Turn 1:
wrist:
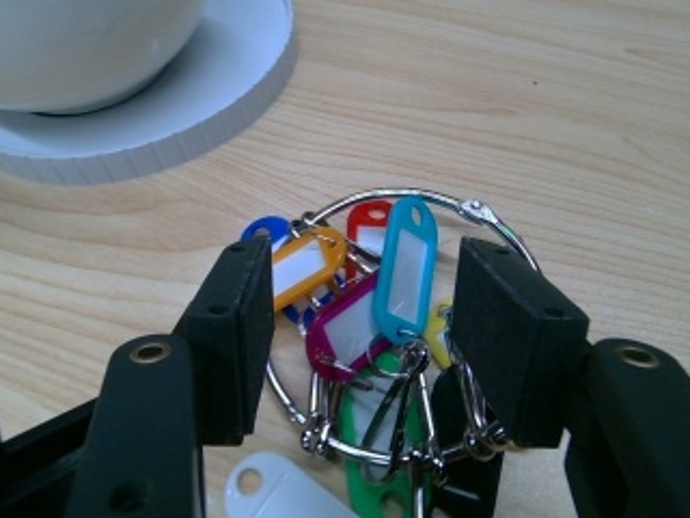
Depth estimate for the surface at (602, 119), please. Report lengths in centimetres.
20.2 centimeters
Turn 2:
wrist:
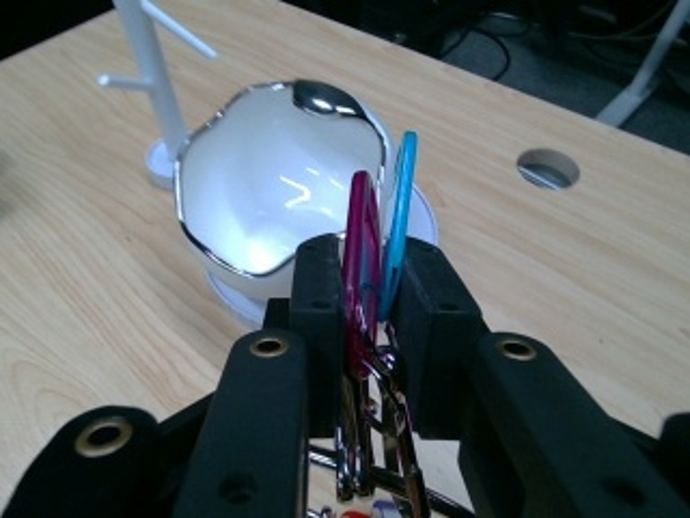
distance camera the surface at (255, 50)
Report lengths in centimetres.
51.0 centimeters
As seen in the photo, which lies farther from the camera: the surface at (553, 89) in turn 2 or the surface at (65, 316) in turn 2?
The surface at (553, 89) in turn 2
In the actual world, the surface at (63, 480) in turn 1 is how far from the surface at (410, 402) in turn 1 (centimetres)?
9.2 centimeters
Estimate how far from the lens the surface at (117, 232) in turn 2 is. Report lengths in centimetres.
35.4 centimeters
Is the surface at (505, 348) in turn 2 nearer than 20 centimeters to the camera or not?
Yes
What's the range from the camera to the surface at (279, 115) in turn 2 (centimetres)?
29.7 centimeters
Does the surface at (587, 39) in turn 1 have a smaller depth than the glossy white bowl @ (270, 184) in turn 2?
Yes
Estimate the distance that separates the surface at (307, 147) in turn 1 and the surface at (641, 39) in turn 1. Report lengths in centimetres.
17.4 centimeters
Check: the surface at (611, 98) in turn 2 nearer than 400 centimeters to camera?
Yes
